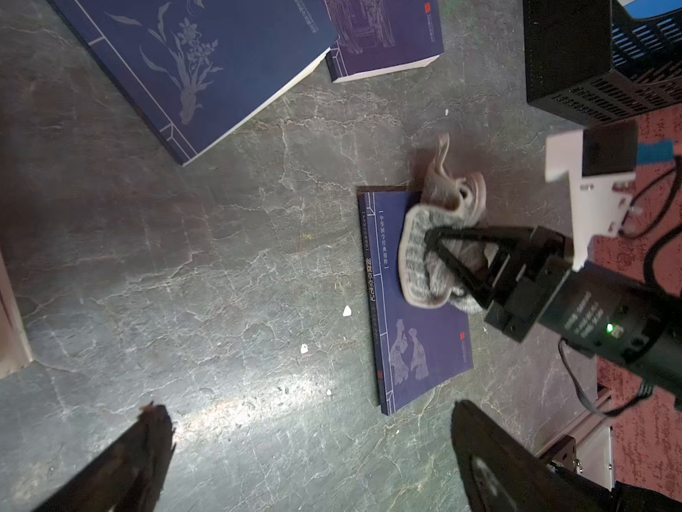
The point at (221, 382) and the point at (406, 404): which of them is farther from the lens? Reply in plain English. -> The point at (406, 404).
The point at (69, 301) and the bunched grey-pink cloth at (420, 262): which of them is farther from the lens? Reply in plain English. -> The bunched grey-pink cloth at (420, 262).
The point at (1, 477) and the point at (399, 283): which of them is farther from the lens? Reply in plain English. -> The point at (399, 283).
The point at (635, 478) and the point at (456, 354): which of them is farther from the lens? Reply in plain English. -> The point at (635, 478).
